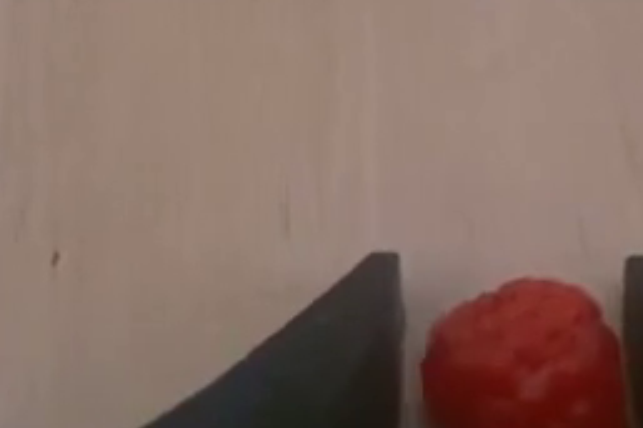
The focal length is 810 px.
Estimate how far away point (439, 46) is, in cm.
12.8
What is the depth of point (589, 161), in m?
0.120
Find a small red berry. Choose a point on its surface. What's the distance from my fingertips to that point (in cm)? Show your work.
Where the fingertips would meet: at (521, 305), depth ≈ 10.9 cm
Small red berry: at (521, 396), depth ≈ 9.0 cm
Forward = object depth - fingertip depth = 9.0 - 10.9 = -1.9 cm
Right of the fingertips ≈ -0.2 cm
Down from the fingertips ≈ 0.7 cm
Distance = √(forward² + right² + down²) = √((-1.9)² + (-0.2)² + 0.7²) = 2.0 cm
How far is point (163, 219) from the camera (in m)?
0.115
